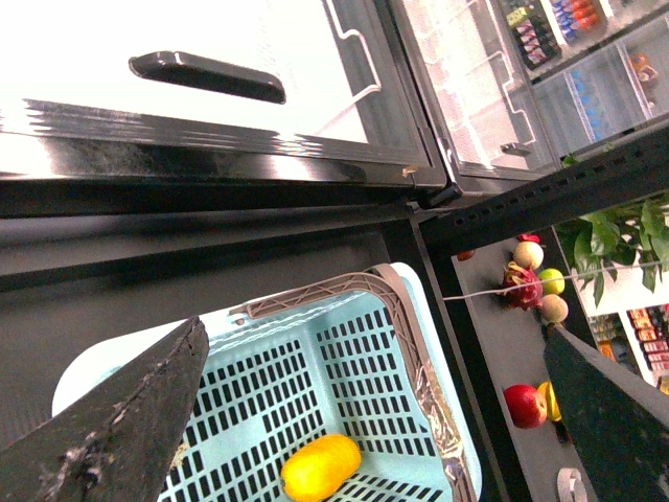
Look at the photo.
Q1. Locate a mango with one point.
A1. (321, 466)

Q2. Do you have the basket in sight? Write 1 for yes and 0 for no.
A2. 1

Q3. how much farther is pixel (477, 196) compared to pixel (259, 375)
A3. 25.8cm

